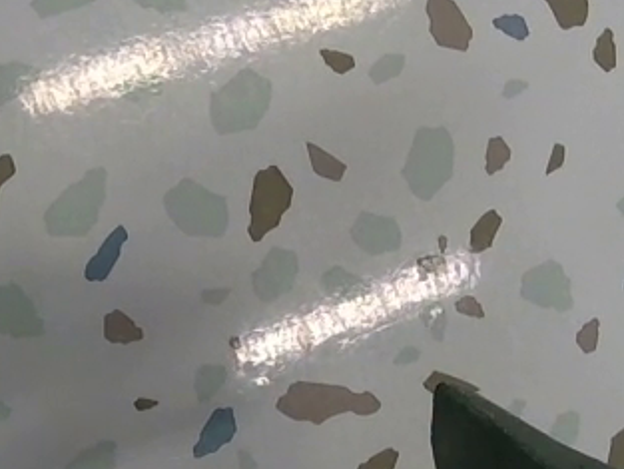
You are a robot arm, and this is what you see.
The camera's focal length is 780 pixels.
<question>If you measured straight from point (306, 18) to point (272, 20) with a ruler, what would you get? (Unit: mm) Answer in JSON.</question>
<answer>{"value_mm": 10}</answer>
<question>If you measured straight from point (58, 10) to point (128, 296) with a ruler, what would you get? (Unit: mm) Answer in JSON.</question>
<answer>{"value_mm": 75}</answer>
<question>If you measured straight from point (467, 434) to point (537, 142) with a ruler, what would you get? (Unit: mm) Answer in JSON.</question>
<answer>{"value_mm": 136}</answer>
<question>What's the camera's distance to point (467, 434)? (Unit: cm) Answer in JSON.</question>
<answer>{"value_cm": 12.7}</answer>
